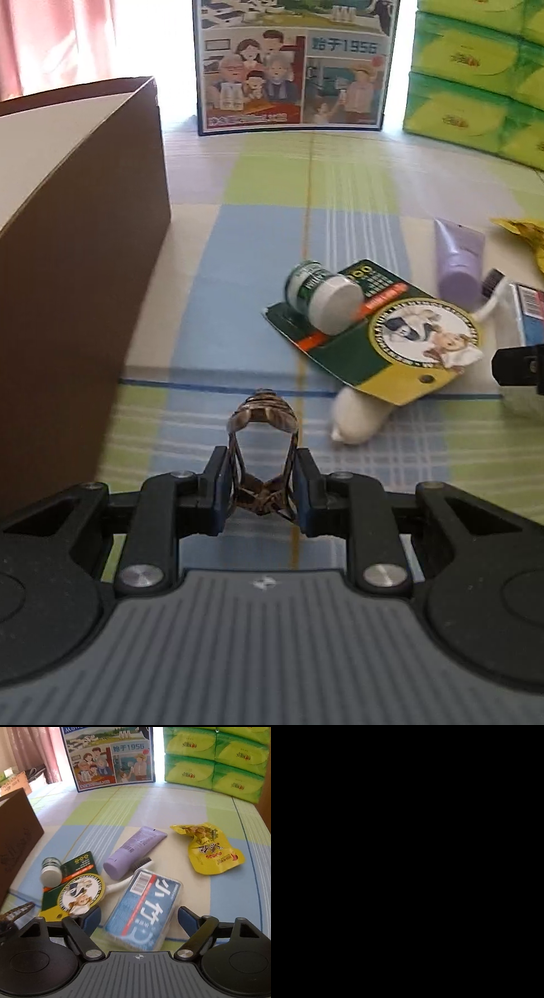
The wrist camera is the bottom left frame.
Please estimate how far the snack pouch seen at (210, 850) lies from the tube seen at (135, 850).
A) 10 centimetres B) 2 centimetres C) 6 centimetres D) 4 centimetres
Answer: A
what depth is the blue cotton-swab box seen at (142, 910) at
A) 14 centimetres B) 25 centimetres C) 8 centimetres D) 4 centimetres
Answer: A
So which is further, the point at (189, 843) or the point at (215, 902)?
A) the point at (215, 902) B) the point at (189, 843)
Answer: B
How far back is the point at (256, 821) relative to the tube seen at (135, 850), as seen by the camera?
A) 5 centimetres B) 9 centimetres
Answer: A
which is nearer, the point at (196, 783) or the snack pouch seen at (210, 850)
A) the snack pouch seen at (210, 850) B) the point at (196, 783)
Answer: A
how far the blue cotton-swab box seen at (142, 910) from the point at (215, 902)
A) 9 centimetres B) 4 centimetres C) 19 centimetres
Answer: A
